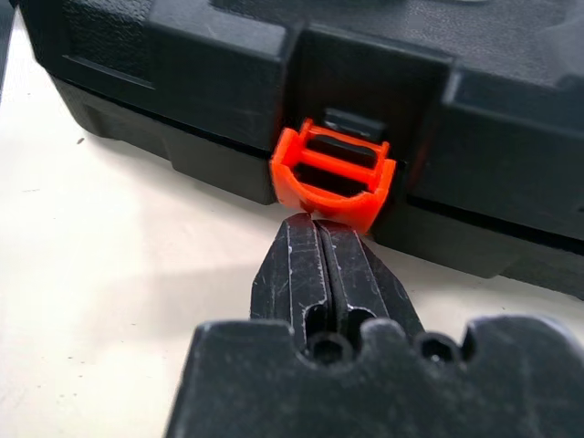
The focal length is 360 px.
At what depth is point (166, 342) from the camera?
0.099 meters

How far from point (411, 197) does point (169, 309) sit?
0.074 metres

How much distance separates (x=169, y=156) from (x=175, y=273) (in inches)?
1.63

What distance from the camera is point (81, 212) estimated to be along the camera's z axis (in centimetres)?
12.2

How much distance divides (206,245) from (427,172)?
71 mm

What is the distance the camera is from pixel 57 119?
0.491 ft

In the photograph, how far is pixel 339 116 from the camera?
0.290 ft

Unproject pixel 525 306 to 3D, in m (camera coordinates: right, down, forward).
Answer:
(0.073, 0.028, 0.110)

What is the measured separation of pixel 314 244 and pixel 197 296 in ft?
0.156

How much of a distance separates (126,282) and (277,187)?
0.187ft

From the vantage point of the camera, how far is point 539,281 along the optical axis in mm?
109

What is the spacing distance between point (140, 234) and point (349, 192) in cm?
7.2

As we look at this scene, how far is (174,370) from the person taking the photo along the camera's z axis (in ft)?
0.312

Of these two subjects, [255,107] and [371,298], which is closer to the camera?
[371,298]

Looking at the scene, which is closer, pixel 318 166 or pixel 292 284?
pixel 292 284

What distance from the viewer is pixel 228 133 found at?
0.097m

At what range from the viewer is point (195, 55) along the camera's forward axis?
0.281ft

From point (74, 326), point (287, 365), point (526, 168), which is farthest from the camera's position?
point (74, 326)

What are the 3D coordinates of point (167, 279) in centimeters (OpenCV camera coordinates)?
(-3.7, 1.9, 11.0)

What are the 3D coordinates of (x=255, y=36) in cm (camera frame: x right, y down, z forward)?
(-0.7, -4.0, 8.0)

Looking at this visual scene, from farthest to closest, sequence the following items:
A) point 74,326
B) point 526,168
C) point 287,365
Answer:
point 74,326, point 526,168, point 287,365

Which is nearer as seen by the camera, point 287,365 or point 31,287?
point 287,365

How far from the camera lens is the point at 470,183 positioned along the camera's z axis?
8.0cm
